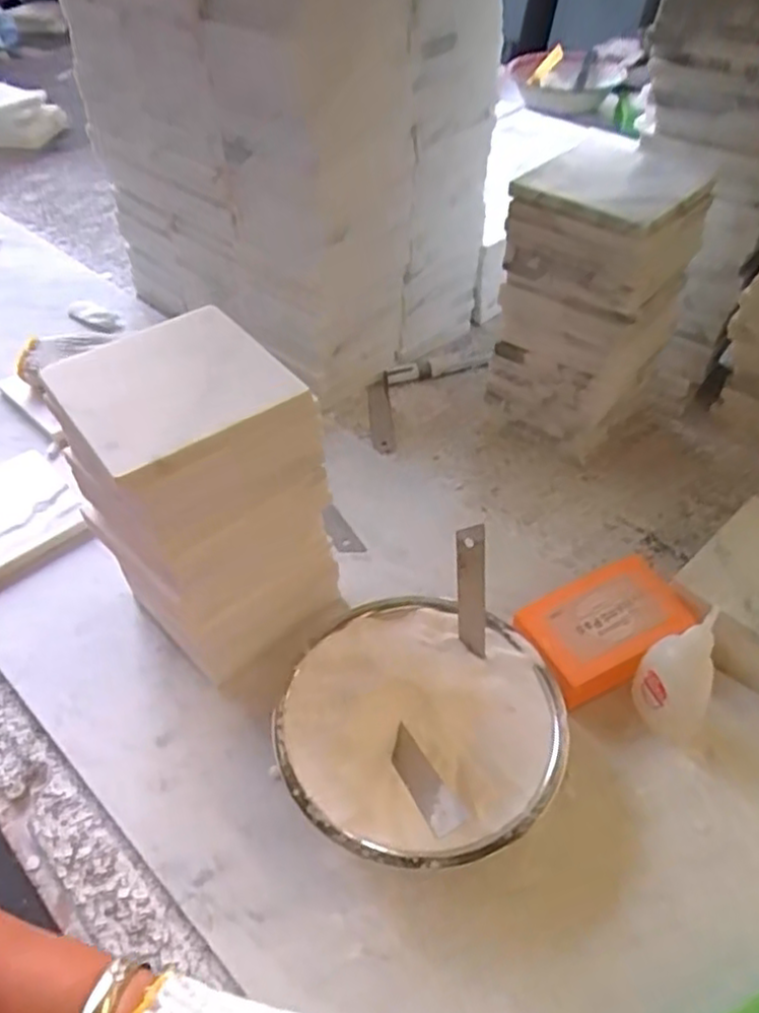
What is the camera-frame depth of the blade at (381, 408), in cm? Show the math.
Edges: (382, 372), (390, 453)
Real size across the view ~ 7.1 cm
Size in pixels = sqrt((390 - 382)**2 + (453 - 372)**2) = 81 px
Focal length ~ 730 px
Distance = focal length * real size / size in pixels = 730 * 7.1 / 81 = 64.0 cm
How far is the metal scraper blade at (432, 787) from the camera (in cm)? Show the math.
Edges: (398, 726), (458, 827)
Real size across the view ~ 6.0 cm
Size in pixels = sqrt((458 - 398)**2 + (827 - 726)**2) = 117 px
Distance = focal length * real size / size in pixels = 730 * 6.0 / 117 = 37.4 cm
